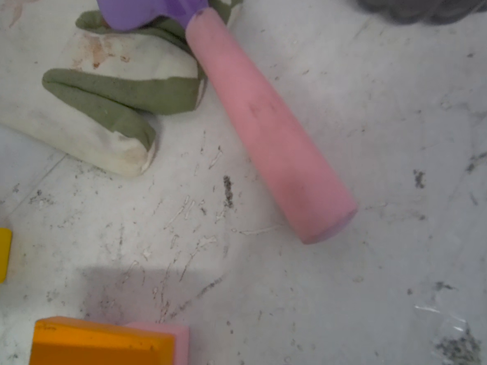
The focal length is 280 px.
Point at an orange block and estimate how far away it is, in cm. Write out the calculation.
Pixel: (77, 347)
Edge pixels: (32, 342), (173, 359)
Span in the image = sqrt((173 - 32)^2 + (359 - 342)^2) = 142 px
Actual span ≈ 5.9 cm
Depth = focal length * actual span / span in the image = 280 * 5.9 / 142 = 11.6 cm
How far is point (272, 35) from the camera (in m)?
0.143
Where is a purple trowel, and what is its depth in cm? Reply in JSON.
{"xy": [315, 201], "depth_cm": 10.3}
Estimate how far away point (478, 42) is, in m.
0.123
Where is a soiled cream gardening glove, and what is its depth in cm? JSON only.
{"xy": [131, 71], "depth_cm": 15.1}
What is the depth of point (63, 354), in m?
0.111
